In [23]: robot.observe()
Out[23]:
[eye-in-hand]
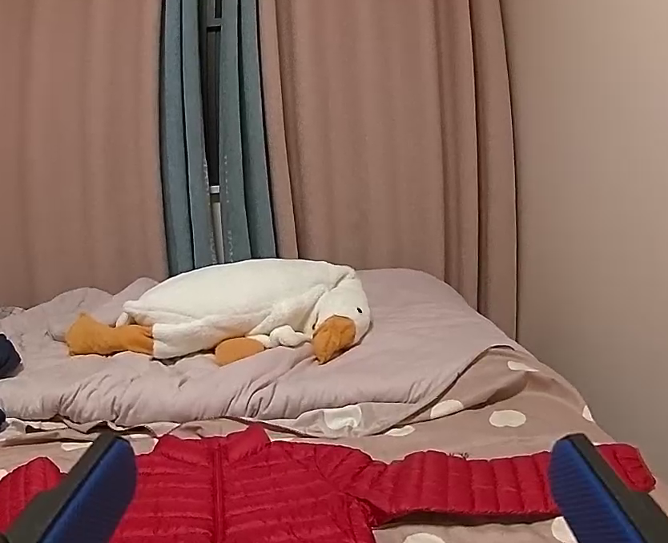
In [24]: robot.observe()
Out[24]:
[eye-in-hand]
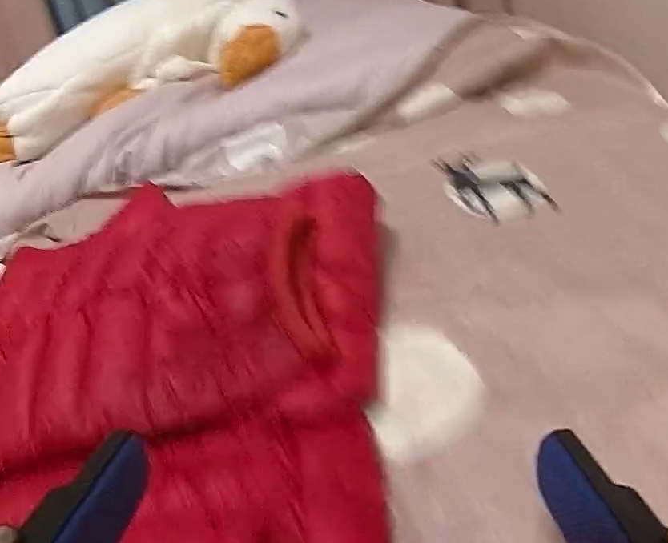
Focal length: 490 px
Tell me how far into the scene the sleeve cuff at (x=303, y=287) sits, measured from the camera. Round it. 0.2 m
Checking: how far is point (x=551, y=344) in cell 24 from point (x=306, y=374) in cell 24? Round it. 0.1 m
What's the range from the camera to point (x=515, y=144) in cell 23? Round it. 1.7 m
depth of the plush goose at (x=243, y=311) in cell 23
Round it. 1.1 m
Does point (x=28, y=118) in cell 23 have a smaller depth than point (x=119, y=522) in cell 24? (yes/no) no
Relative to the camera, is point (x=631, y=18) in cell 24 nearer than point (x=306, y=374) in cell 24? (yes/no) no
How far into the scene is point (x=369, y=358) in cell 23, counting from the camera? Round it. 1.0 m
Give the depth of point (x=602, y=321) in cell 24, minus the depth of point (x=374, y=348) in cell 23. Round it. -0.9 m
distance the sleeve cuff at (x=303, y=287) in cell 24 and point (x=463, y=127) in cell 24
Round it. 0.3 m
